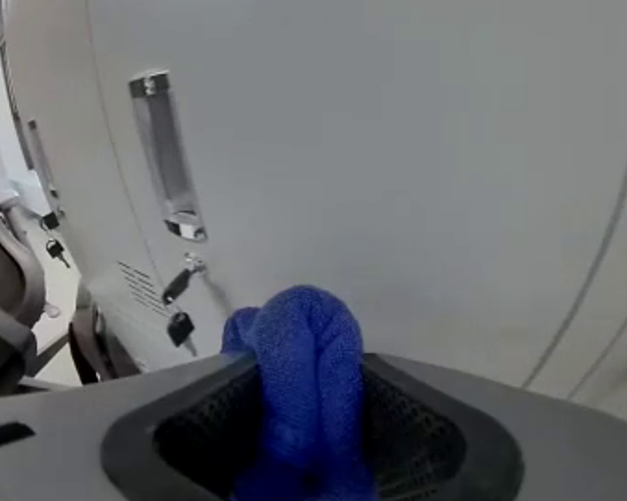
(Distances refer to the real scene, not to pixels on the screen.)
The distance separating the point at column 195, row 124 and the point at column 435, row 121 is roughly 0.12 meters.
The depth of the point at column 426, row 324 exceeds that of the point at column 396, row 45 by 0.06 meters.
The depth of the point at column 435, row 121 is 0.09 meters.
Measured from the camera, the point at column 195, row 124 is 0.14 meters away.
